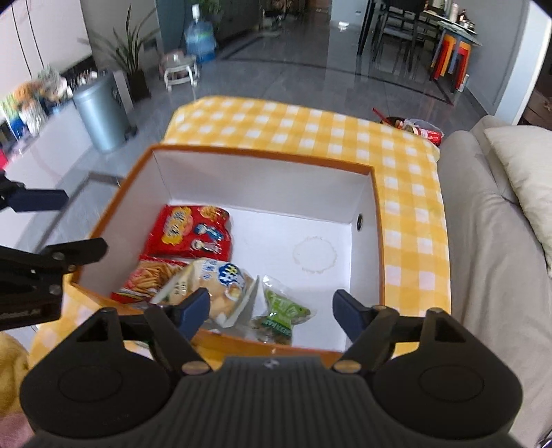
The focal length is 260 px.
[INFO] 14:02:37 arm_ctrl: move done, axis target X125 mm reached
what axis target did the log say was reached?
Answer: The log says the axis target reached was X125 mm.
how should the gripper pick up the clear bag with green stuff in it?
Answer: Pinch gently, don't crush it.
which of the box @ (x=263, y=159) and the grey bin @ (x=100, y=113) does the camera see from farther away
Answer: The grey bin.
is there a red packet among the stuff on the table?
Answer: Yes, there is.
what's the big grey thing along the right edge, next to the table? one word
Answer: Sofa
